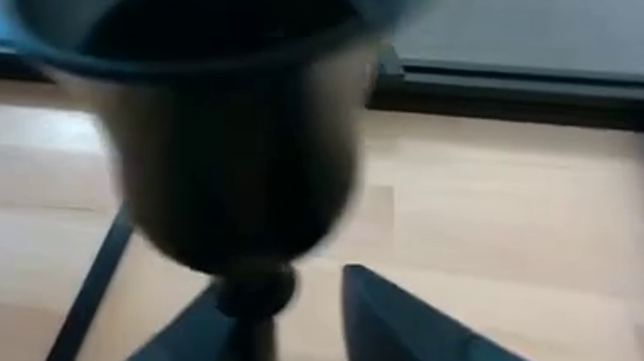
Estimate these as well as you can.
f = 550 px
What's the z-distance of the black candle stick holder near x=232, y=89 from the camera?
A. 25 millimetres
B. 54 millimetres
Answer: B.
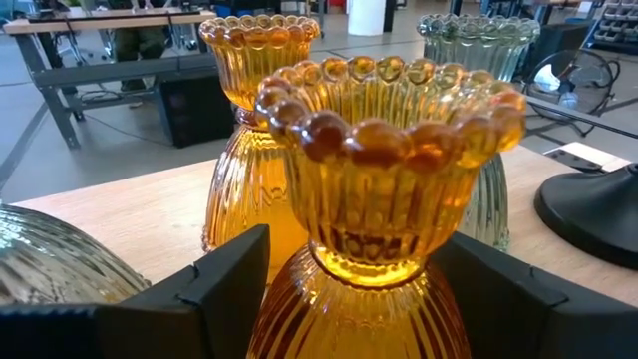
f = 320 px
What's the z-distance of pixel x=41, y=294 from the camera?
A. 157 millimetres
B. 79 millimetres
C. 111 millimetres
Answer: B.
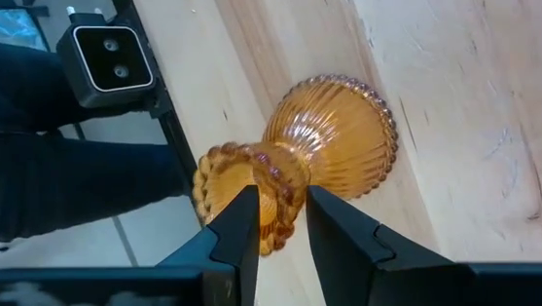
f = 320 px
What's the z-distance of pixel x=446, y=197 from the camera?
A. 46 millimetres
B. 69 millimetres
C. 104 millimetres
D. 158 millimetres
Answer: D.
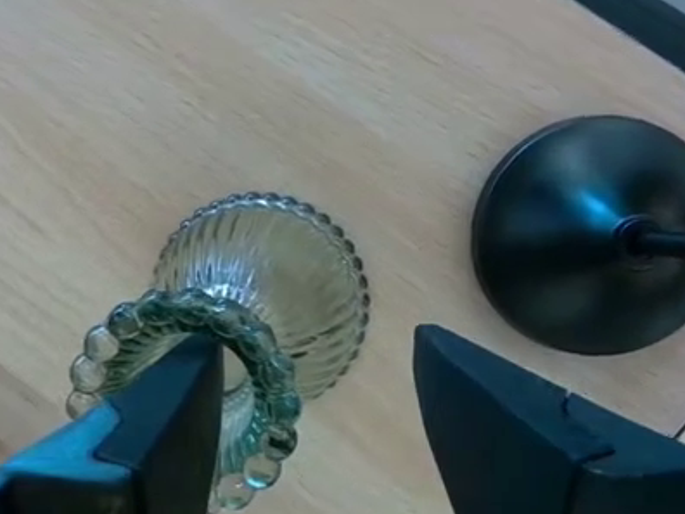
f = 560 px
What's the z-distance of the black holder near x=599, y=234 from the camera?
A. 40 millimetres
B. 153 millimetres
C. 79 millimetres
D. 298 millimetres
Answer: B.
